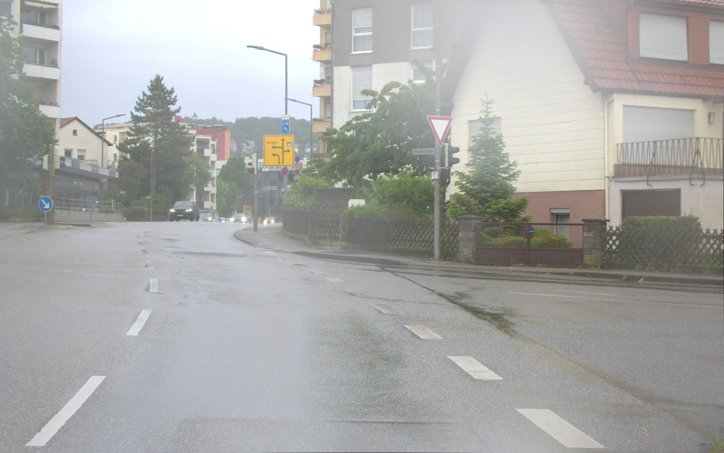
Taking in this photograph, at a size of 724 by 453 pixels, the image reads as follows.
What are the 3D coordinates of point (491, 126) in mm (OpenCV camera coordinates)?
(3844, -2761, 37573)

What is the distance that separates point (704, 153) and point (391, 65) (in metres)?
31.5

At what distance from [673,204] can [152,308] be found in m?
17.7

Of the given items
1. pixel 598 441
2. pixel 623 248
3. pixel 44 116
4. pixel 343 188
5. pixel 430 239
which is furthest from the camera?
pixel 44 116

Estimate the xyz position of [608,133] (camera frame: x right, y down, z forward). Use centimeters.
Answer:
(633, -224, 3282)

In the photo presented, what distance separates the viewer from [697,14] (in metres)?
34.5

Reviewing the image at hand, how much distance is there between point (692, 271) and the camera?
90.0ft

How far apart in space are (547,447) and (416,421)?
1.22 metres

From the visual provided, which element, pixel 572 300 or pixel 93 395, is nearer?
pixel 93 395

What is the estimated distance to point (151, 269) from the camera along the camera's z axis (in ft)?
82.8

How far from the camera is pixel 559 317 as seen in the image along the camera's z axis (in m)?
17.0

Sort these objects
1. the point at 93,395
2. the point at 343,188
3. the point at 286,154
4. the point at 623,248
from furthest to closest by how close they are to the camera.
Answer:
the point at 286,154 > the point at 343,188 > the point at 623,248 > the point at 93,395

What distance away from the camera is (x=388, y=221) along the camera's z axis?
3422 cm

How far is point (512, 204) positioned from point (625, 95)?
4.06m

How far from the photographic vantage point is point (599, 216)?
109 ft

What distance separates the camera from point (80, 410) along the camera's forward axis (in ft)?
29.9

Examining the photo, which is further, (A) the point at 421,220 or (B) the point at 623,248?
(A) the point at 421,220

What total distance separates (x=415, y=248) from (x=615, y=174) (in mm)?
5374

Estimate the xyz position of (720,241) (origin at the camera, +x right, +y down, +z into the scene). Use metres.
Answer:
(7.53, 0.41, 26.97)

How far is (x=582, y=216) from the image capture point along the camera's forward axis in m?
33.7

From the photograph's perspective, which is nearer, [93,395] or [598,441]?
[598,441]

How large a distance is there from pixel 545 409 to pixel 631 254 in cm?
1920

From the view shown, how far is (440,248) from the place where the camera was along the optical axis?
3264 cm
